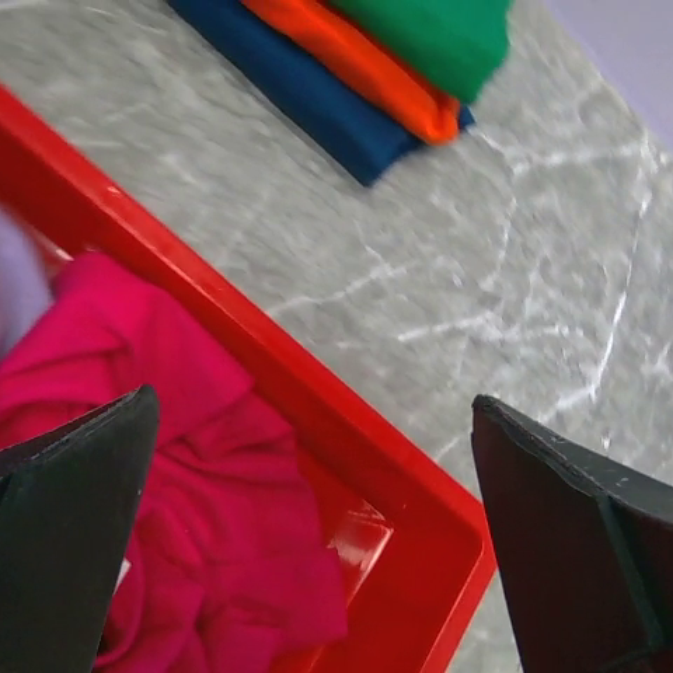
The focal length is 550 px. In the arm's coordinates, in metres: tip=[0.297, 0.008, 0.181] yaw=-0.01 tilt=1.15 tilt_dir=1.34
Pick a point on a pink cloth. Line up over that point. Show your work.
Pink cloth: pixel (232, 585)
Going straight down, the gripper lands at: (202, 428)
Error right in the image ≈ 0.025 m
Error up in the image ≈ -0.077 m
Image right, in the arm's axes = (cos(yaw), sin(yaw)) = (cos(-0.01), sin(-0.01)) = (1.000, -0.010)
Image up, in the arm's axes = (-sin(yaw), cos(yaw)) = (0.010, 1.000)
Move = error right × image right + error up × image up = 0.025 × (1.000, -0.010) + (-0.077) × (0.010, 1.000) = (0.024, -0.077) m
New position = tip + move = (0.297, 0.008) + (0.024, -0.077) = (0.321, -0.069) m
Length of the move = √(0.024² + (-0.077)²) = 0.081 m
Lined up to begin with (within 0.02 m)? 0.081 ≥ 0.02, so no
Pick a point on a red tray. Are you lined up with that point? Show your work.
Red tray: pixel (410, 533)
Going straight down, the gripper lands at: (202, 428)
Error right in the image ≈ 0.128 m
Error up in the image ≈ -0.055 m
Image right, in the arm's axes = (cos(yaw), sin(yaw)) = (cos(-0.01), sin(-0.01)) = (1.000, -0.010)
Image up, in the arm's axes = (-sin(yaw), cos(yaw)) = (0.010, 1.000)
Move = error right × image right + error up × image up = 0.128 × (1.000, -0.010) + (-0.055) × (0.010, 1.000) = (0.127, -0.056) m
New position = tip + move = (0.297, 0.008) + (0.127, -0.056) = (0.424, -0.048) m
Length of the move = √(0.127² + (-0.056)²) = 0.139 m
Lined up (within 0.02 m)? 0.139 ≥ 0.02, so no
